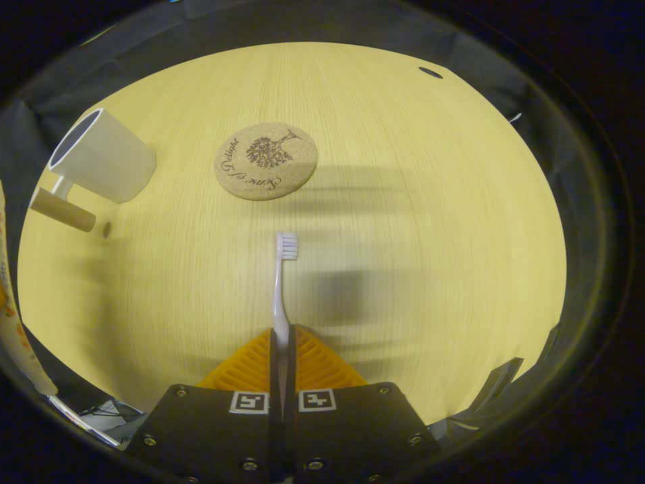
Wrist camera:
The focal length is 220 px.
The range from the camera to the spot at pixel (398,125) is 0.229 metres.
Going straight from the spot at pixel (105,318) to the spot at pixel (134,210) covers 0.159 metres.
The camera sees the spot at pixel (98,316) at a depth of 0.149 metres.
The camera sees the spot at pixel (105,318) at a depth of 0.151 metres.
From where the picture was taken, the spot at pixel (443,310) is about 0.180 metres away.
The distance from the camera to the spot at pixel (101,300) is 0.155 metres.
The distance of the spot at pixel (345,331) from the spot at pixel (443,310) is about 0.098 metres.
